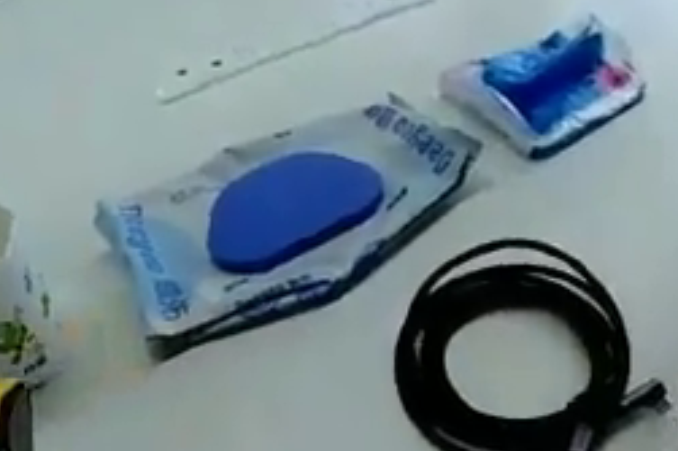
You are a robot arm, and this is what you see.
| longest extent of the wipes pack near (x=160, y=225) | 21 centimeters |
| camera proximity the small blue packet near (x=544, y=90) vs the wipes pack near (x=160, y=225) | the wipes pack |
